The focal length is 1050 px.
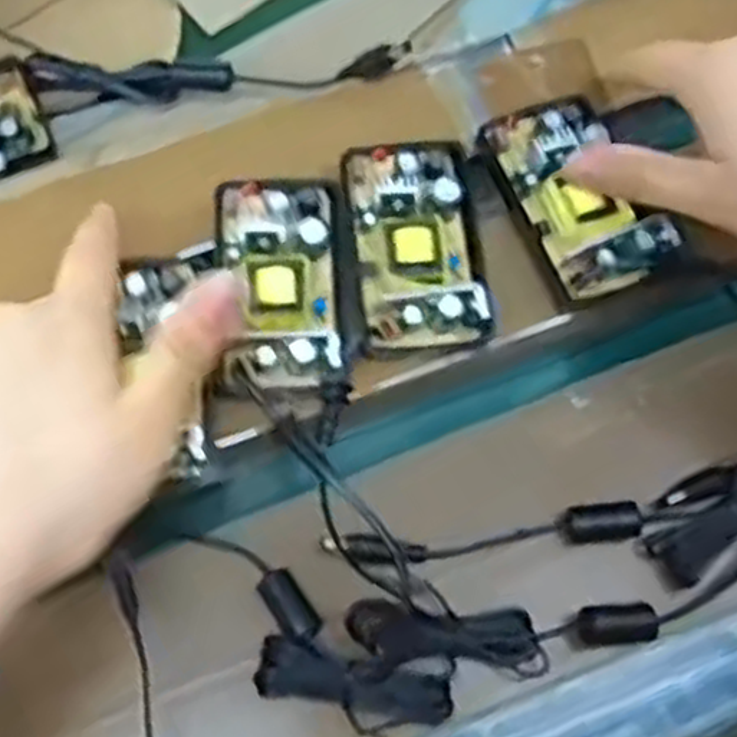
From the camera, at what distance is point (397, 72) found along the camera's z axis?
42.4cm

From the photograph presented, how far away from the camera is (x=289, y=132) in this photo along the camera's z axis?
413 millimetres

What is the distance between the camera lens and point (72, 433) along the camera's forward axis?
286 mm

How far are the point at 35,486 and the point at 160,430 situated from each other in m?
0.039

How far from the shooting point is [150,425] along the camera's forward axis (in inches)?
11.77

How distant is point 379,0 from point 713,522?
0.271 meters

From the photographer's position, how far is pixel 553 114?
1.312 ft

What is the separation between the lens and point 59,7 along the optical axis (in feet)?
1.556

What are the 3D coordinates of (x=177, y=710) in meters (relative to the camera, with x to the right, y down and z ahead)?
(-0.080, 0.140, 0.440)

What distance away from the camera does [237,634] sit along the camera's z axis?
442 millimetres

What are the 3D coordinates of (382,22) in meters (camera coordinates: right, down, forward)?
(0.006, -0.162, 0.479)

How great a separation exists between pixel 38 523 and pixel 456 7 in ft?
1.081

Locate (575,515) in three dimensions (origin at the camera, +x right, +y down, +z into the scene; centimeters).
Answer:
(7.8, 5.5, 41.5)

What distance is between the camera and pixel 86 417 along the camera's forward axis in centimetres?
28.9

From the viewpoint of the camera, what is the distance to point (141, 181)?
415mm

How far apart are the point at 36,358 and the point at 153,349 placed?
1.31 inches
